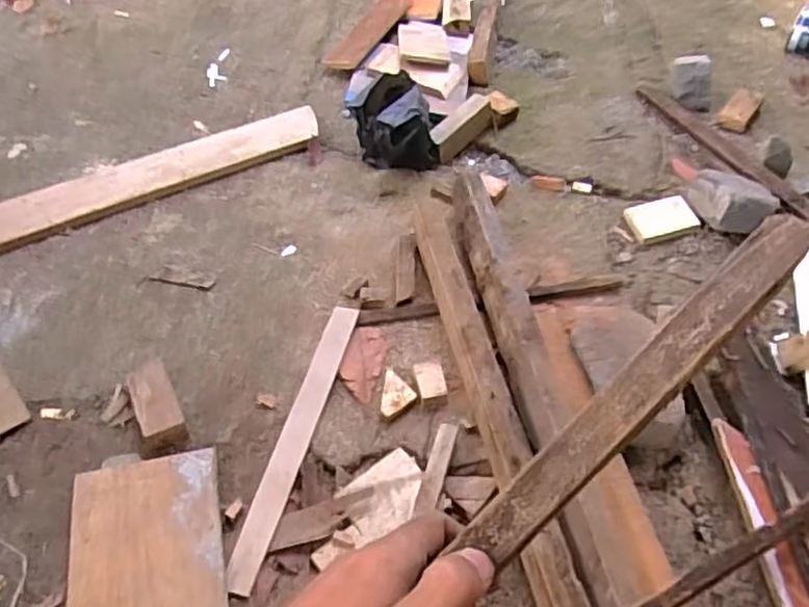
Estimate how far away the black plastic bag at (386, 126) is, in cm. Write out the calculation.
Edges: (400, 72), (400, 168)
Physical size: about 18.1 cm
Size in pixels = 168 - 72 = 96 px
Focal length: about 710 px
Distance = focal length * physical size / size in pixels = 710 * 18.1 / 96 = 133.9 cm
